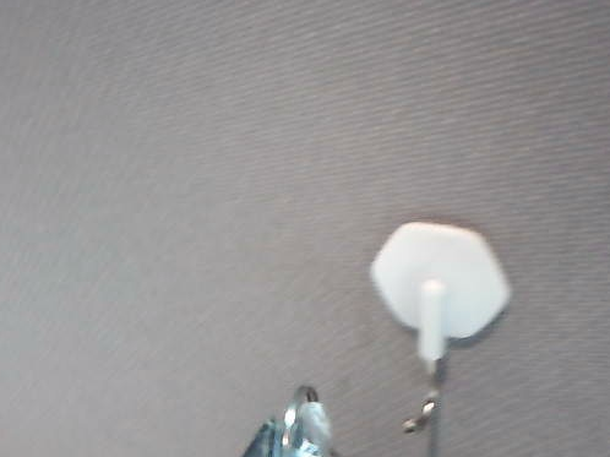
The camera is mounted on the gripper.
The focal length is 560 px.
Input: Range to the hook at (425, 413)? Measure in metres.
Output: Approximately 0.155 metres
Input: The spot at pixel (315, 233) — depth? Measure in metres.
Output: Approximately 0.141 metres
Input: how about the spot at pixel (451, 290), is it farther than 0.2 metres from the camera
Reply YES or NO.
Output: NO
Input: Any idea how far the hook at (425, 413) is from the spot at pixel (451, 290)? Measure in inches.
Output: Approximately 1.8 inches
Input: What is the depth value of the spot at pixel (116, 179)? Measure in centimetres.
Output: Approximately 16.3 centimetres
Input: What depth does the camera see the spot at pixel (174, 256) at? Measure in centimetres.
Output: Approximately 16.9 centimetres
